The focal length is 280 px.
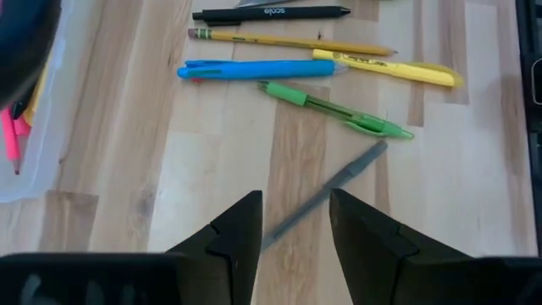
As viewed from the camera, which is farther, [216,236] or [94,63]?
[94,63]

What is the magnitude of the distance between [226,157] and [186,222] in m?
0.060

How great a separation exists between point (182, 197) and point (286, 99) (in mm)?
118

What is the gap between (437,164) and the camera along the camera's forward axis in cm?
23.9

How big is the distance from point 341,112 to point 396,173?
7.1cm

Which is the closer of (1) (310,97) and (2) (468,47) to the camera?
(1) (310,97)

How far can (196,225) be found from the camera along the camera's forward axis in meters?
0.216

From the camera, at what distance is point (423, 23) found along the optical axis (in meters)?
0.265

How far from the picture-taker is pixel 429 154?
9.45 inches

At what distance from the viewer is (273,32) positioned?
9.94 inches

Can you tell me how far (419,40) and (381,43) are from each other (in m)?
0.039

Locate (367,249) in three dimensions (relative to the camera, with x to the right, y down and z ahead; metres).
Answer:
(0.025, 0.025, 0.072)

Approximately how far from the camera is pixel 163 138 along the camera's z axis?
22.7cm

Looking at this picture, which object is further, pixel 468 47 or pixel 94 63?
pixel 468 47

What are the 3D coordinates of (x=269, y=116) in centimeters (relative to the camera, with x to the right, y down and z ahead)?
(-0.3, -3.3, 23.7)

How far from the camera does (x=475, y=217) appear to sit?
23.2cm

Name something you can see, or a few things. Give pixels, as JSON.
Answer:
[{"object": "grey pen", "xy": [326, 191]}]

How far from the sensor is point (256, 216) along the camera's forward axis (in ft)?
0.281
